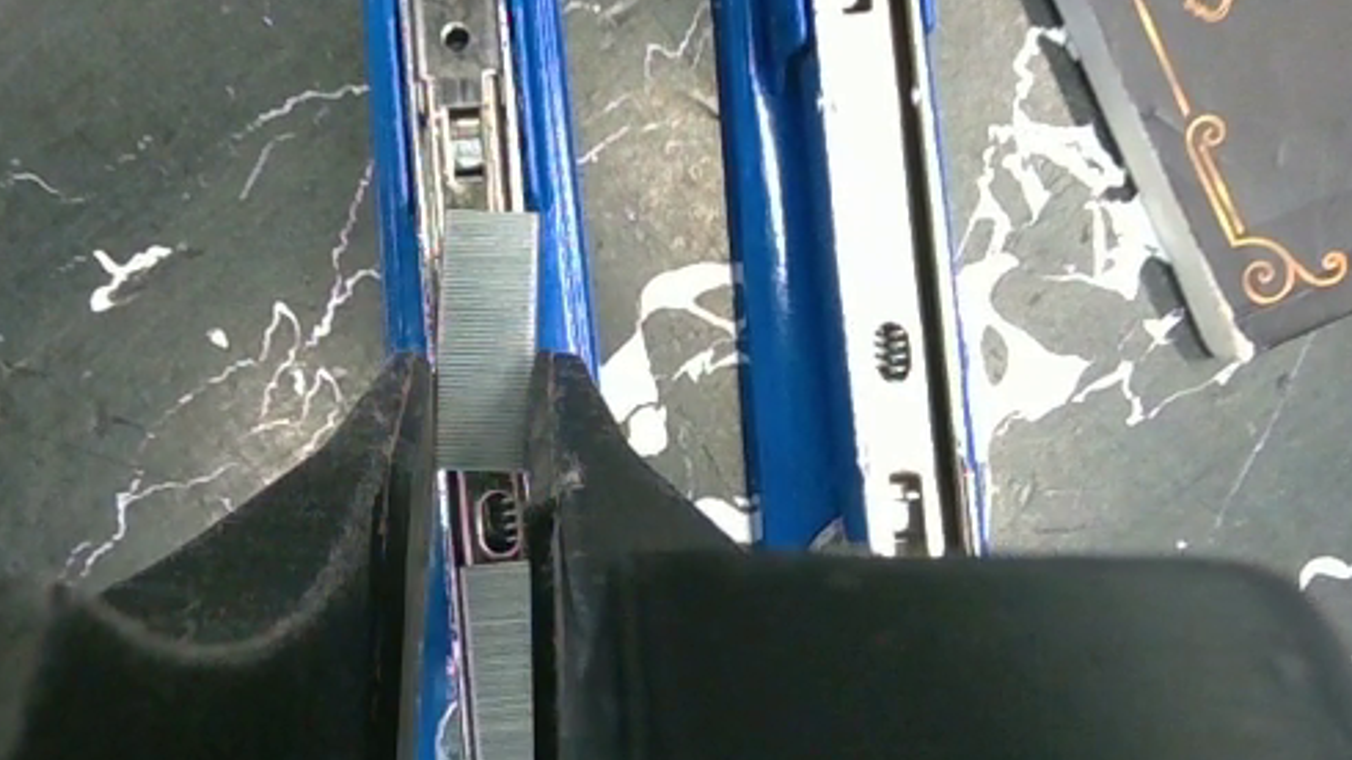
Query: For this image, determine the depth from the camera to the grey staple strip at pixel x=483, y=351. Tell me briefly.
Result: That's 5.9 inches.
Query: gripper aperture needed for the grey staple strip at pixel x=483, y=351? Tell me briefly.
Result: Around 0.5 inches, I'd say.
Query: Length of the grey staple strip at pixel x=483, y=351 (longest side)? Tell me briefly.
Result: About 1.3 inches.
